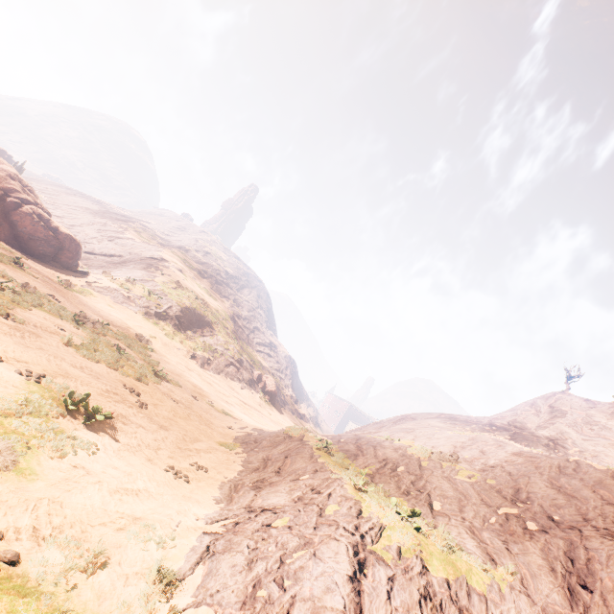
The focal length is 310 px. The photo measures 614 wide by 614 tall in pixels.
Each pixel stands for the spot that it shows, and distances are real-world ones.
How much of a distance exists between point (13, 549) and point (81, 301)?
2198 cm

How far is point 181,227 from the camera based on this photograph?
7950 cm

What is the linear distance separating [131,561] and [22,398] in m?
4.66

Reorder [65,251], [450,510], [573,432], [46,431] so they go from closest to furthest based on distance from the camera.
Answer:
1. [46,431]
2. [450,510]
3. [65,251]
4. [573,432]

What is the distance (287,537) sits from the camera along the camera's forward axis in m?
6.12

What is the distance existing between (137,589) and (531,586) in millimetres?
8176

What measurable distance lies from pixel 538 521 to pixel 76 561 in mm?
11435

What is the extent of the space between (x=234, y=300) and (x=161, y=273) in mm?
25140

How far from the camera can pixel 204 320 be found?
38250 mm

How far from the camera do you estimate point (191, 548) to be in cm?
563

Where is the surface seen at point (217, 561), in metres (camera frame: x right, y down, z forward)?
(-1.57, 4.45, 5.36)

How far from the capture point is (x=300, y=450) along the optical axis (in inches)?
466

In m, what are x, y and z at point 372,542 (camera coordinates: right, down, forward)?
(1.34, 4.79, 6.24)

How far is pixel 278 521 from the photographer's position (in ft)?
22.0

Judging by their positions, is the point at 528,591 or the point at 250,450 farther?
the point at 250,450

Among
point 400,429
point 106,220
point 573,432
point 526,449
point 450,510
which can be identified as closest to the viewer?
point 450,510

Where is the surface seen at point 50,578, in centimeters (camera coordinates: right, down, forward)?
(-329, 348, 394)

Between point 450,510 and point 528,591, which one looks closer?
point 528,591

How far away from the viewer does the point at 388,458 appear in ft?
43.0

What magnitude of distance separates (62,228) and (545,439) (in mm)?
45286

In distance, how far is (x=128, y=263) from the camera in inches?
1633

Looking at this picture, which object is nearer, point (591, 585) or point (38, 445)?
point (38, 445)

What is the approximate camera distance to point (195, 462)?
9695mm
